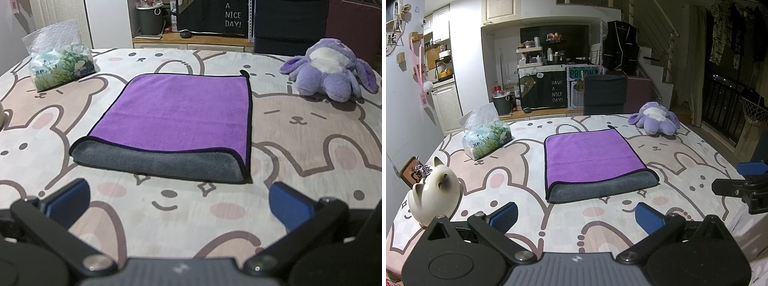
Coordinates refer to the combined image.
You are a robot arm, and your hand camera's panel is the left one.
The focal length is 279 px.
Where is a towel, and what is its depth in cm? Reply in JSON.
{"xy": [181, 112], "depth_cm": 56.1}
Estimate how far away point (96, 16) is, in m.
2.385
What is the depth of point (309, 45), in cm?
131.0
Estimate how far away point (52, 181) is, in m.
0.428
